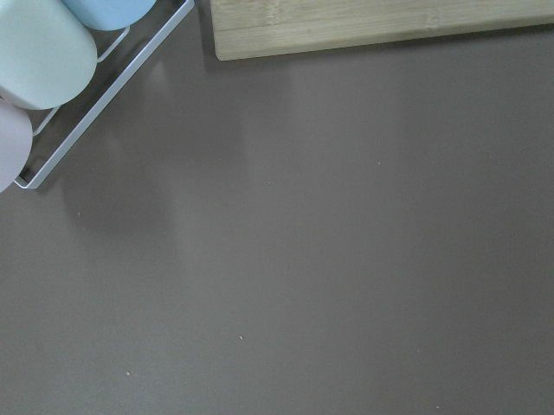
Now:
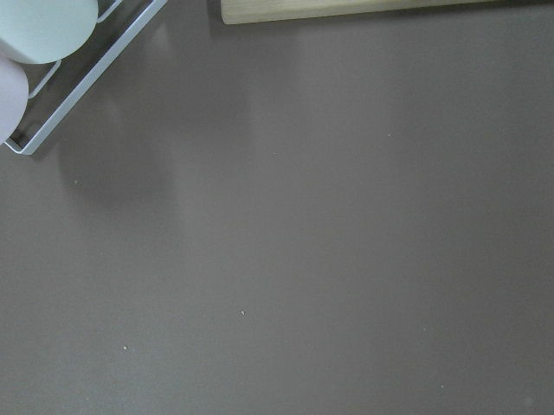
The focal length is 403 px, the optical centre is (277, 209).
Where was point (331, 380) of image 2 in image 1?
[328, 404]
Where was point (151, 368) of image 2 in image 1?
[154, 393]
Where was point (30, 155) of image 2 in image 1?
[35, 189]
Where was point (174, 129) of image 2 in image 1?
[172, 161]
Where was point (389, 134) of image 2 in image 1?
[381, 162]
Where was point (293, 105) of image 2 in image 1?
[287, 136]
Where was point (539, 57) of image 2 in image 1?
[526, 84]
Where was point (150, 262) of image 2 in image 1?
[151, 290]
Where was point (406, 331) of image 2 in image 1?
[401, 354]
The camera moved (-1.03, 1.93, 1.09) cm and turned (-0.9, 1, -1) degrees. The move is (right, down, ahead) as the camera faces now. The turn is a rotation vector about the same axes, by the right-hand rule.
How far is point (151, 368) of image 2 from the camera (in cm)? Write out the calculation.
Same point in image 1: (154, 393)
Lens distortion: small
With the camera's turn undone = (154, 393) rotated by (0.9, -1, 1) degrees = (144, 384)
Parallax in y = 384 − 368 = 16 px
Pixels from centre = 384 − 209 = 175 px
Depth = (focal length × move down − pixels from centre × move ahead) / parallax = (403 × 1.93 − 175 × 1.09) / 16 = (777.79 − 190.75) / 16 = 587.04 / 16 = 36.7 cm
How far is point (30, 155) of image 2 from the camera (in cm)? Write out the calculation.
Same point in image 1: (35, 189)
Lens distortion: small
With the camera's turn undone = (35, 189) rotated by (0.9, -1, 1) degrees = (26, 178)
Parallax in y = 178 − 155 = 23 px
Pixels from centre = 178 − 209 = -31 px
Depth = (focal length × move down − pixels from centre × move ahead) / parallax = (403 × 1.93 − (-31) × 1.09) / 23 = (777.79 − (-33.79)) / 23 = 811.58 / 23 = 35.3 cm
